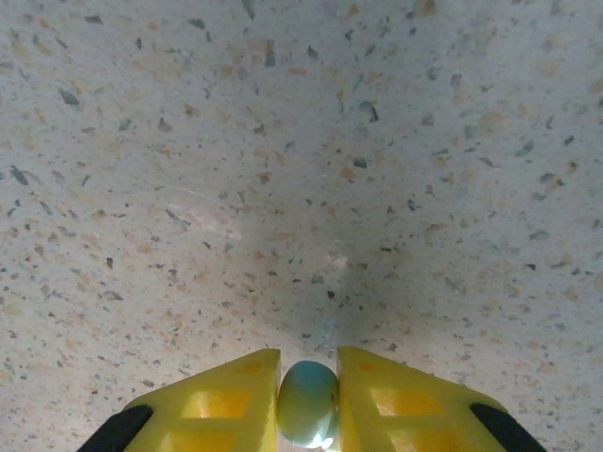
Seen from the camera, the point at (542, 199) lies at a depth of eight centimetres.
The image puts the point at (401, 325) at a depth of ten centimetres.
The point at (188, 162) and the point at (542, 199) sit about eight centimetres from each other.
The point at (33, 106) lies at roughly eight centimetres from the camera.
